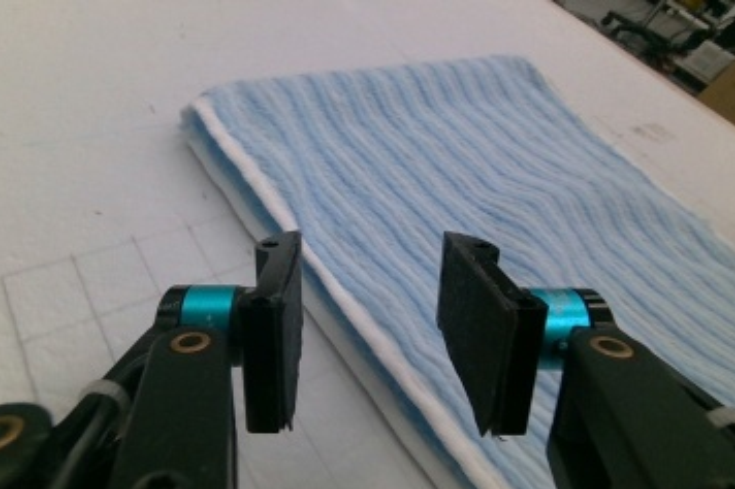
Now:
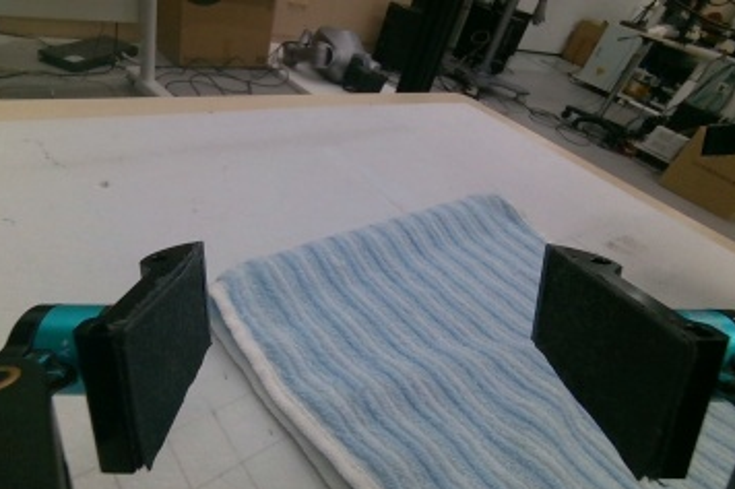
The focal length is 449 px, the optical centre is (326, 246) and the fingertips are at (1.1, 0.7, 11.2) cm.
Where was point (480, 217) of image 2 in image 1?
[501, 78]
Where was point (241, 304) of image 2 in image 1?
[228, 120]
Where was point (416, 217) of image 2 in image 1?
[430, 67]
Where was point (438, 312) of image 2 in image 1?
[442, 163]
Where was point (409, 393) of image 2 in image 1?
[401, 235]
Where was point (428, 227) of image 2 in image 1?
[441, 80]
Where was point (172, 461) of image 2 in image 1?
[141, 265]
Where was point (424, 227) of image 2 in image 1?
[437, 79]
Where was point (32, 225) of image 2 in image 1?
out of view
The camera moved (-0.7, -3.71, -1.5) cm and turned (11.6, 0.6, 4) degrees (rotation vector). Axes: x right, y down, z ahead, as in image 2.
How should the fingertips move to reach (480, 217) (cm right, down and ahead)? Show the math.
Match in image 1: (501, 78)
Lens distortion: small
Corrected for the turn = (501, 78) rotated by (-11.6, -0.6, -4) degrees = (478, 165)
Parallax in y = 165 - 217 = -52 px
Pixels from centre = 165 - 246 = -81 px
Depth = (focal length * move down - pixels from centre * move ahead) / parallax = (449 * (-3.71) - (-81) * (-1.5)) / (-52) = (-1665.79 - 121.5) / (-52) = -1787.29 / (-52) = 34.4 cm
Right of the camera = (x - centre x) * depth / focal length = (480 - 326) * 34.4 / 449 = 11.8 cm
Down from the camera = (y - centre y) * depth / focal length = (217 - 246) * 34.4 / 449 = -2.2 cm
Offset = (right, down, depth) - fingertips = (11.8, -2.2, 34.4) - (1.1, 0.7, 11.2) = (10.7, -2.9, 23.2) cm
Between the fingers? no
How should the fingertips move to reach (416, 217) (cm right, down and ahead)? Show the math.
Match in image 1: (430, 67)
Lens distortion: small
Corrected for the turn = (430, 67) rotated by (-11.6, -0.6, -4) degrees = (410, 160)
Parallax in y = 160 - 217 = -57 px
Pixels from centre = 160 - 246 = -86 px
Depth = (focal length * move down - pixels from centre * move ahead) / parallax = (449 * (-3.71) - (-86) * (-1.5)) / (-57) = (-1665.79 - 129) / (-57) = -1794.79 / (-57) = 31.5 cm
Right of the camera = (x - centre x) * depth / focal length = (416 - 326) * 31.5 / 449 = 6.3 cm
Down from the camera = (y - centre y) * depth / focal length = (217 - 246) * 31.5 / 449 = -2.0 cm
Offset = (right, down, depth) - fingertips = (6.3, -2.0, 31.5) - (1.1, 0.7, 11.2) = (5.2, -2.7, 20.3) cm
Between the fingers? no
